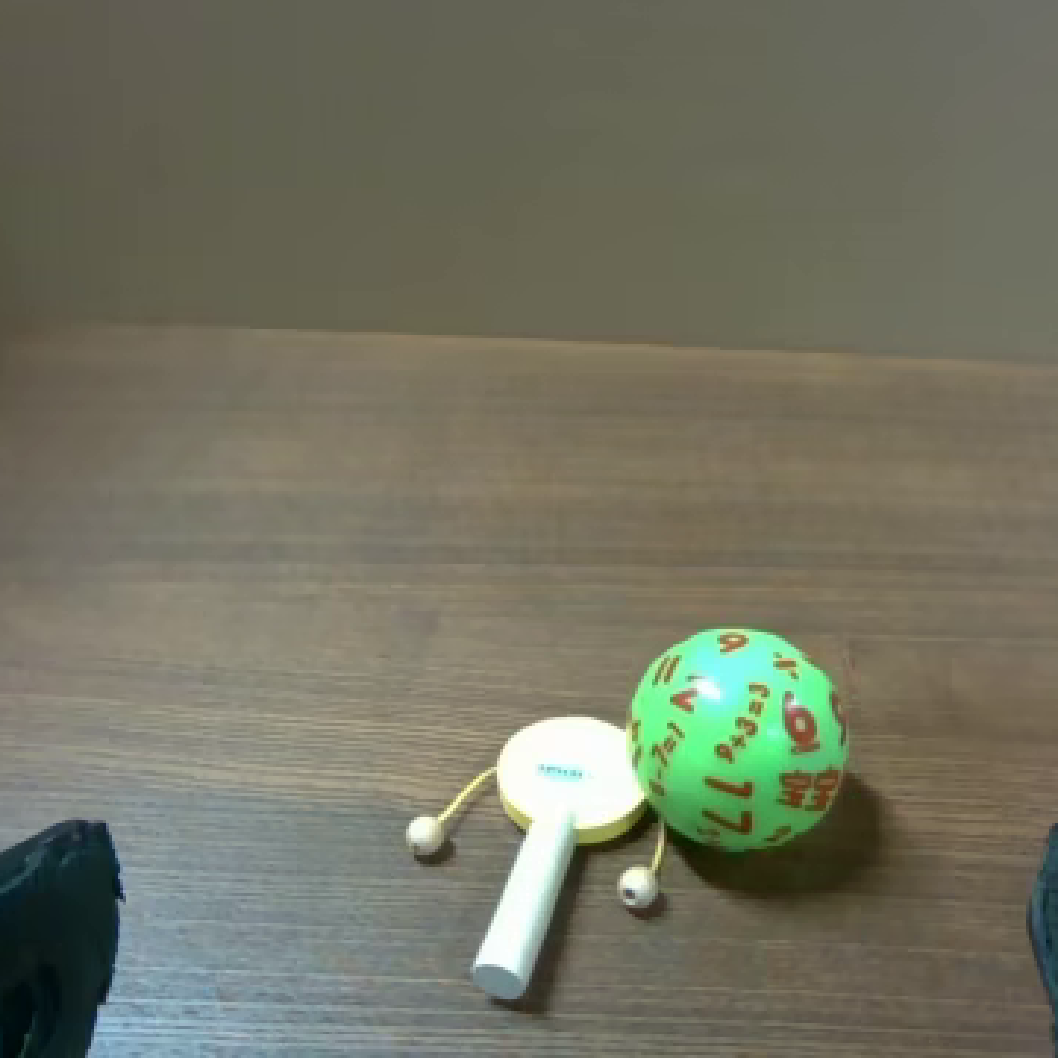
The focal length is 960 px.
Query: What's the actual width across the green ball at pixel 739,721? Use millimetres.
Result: Roughly 62 mm.
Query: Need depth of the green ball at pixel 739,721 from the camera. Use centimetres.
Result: Depth: 26.2 cm.
